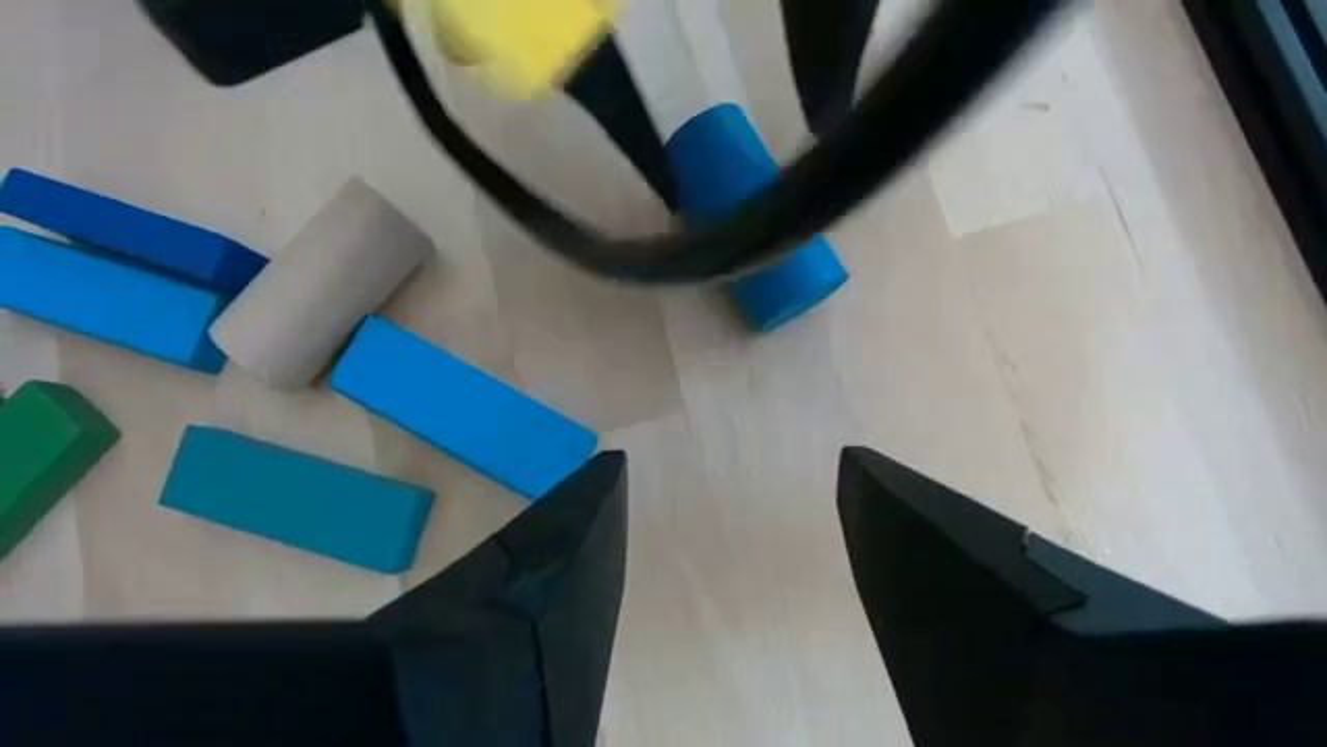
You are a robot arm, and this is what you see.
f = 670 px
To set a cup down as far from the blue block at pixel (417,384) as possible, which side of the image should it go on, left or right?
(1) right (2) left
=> (1) right
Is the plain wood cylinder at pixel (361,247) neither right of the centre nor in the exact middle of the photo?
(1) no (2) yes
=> (2) yes
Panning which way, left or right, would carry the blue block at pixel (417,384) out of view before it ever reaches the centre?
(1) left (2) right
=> (2) right
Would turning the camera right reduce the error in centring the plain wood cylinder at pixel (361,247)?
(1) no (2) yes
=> (1) no
